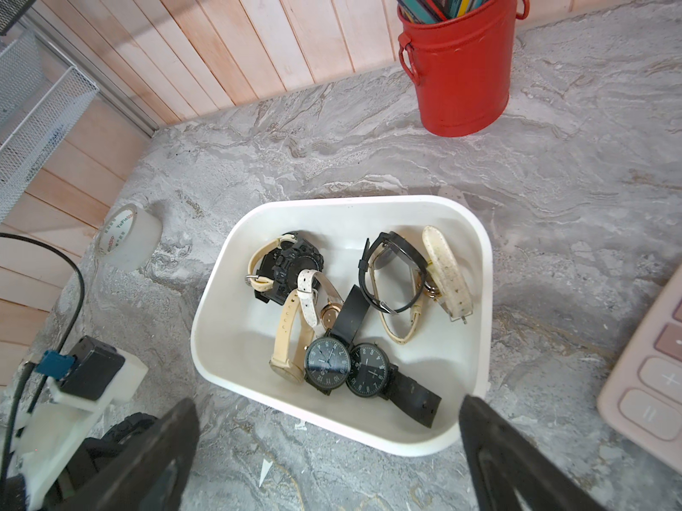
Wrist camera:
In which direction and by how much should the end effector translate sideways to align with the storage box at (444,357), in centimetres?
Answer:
8.8 to the right
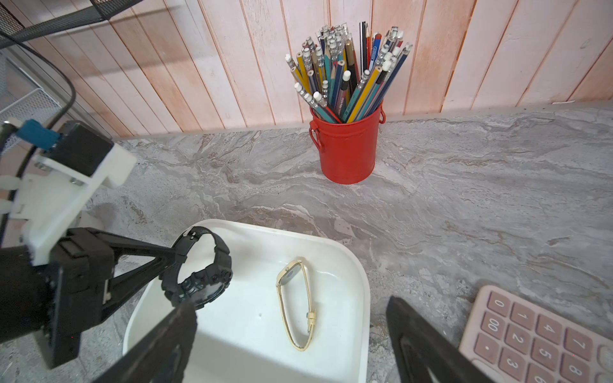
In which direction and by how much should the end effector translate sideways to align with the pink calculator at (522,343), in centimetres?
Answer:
20.5 to the right
